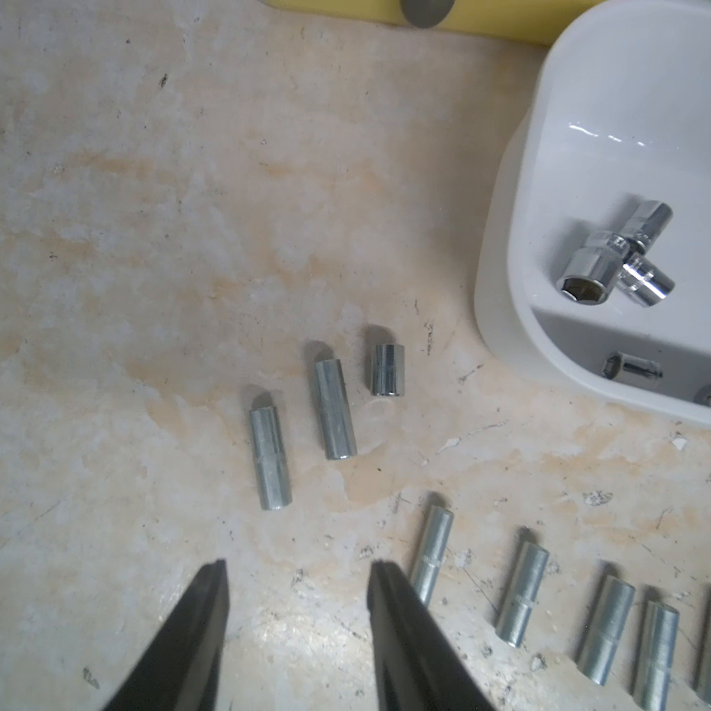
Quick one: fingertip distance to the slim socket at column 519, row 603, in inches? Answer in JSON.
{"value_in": 6.2}
